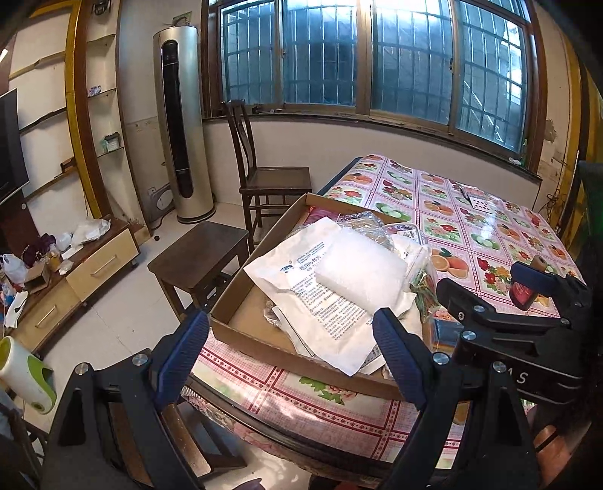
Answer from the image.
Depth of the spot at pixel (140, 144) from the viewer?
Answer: About 1391mm.
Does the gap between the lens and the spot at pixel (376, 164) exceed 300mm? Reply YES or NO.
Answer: YES.
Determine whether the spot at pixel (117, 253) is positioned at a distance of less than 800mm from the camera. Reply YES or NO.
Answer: NO.
